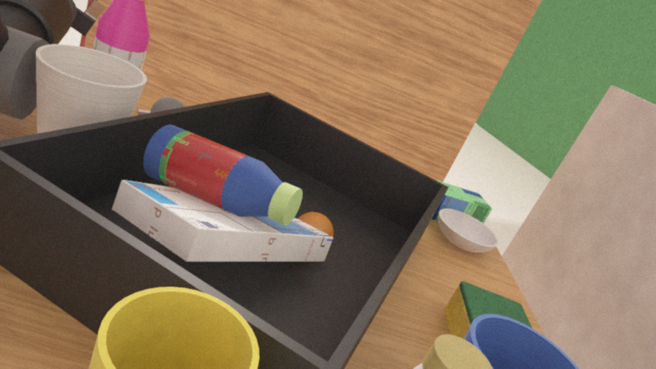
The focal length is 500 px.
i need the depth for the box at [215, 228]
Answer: 329 millimetres
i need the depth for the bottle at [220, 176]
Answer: 371 millimetres
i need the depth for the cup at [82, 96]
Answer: 411 millimetres
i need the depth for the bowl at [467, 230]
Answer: 682 millimetres
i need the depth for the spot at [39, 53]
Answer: 419 millimetres
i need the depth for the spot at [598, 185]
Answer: 634 millimetres
